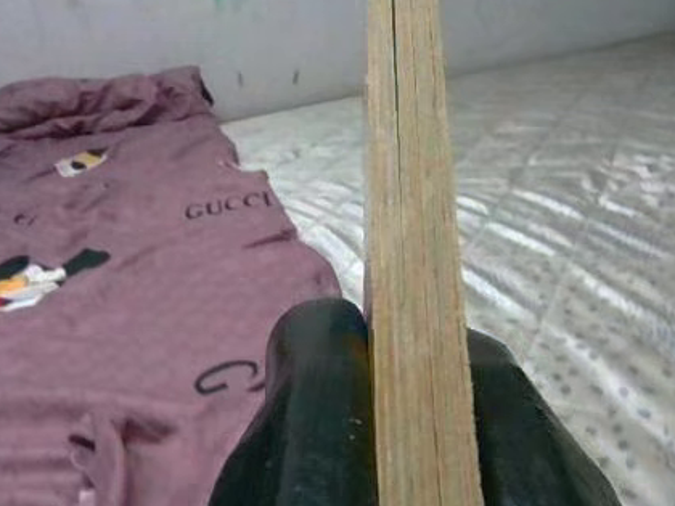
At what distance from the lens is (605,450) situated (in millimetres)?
337

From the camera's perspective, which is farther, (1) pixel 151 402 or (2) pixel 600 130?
(2) pixel 600 130

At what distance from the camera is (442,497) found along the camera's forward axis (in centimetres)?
5.9

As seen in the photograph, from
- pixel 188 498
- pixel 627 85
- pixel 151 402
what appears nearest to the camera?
pixel 188 498

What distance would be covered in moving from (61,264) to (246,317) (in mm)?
285

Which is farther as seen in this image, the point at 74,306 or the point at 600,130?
the point at 600,130

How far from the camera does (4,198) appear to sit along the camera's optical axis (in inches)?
35.94

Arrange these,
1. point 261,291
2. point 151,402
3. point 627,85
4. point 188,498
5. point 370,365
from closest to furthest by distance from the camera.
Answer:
point 370,365, point 188,498, point 151,402, point 261,291, point 627,85

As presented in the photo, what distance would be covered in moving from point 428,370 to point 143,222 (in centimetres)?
73.4

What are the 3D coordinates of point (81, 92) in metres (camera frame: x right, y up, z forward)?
(-0.476, 0.297, 1.241)

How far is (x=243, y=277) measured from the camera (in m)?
0.58

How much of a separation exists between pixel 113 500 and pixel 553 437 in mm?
259

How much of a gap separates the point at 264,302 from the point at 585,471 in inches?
18.34

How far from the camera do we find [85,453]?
359 millimetres

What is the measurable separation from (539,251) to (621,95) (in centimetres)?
67.3

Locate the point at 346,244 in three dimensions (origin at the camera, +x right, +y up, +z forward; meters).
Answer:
(0.008, 0.008, 0.662)

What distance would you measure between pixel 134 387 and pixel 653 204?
513mm

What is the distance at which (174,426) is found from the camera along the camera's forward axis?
0.37m

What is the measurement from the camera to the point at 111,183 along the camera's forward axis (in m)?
0.92

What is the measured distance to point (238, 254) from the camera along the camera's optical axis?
0.63 meters

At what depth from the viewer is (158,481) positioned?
0.29 metres

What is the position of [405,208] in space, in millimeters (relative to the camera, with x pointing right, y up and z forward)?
(8, 5, 75)

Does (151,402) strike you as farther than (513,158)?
No
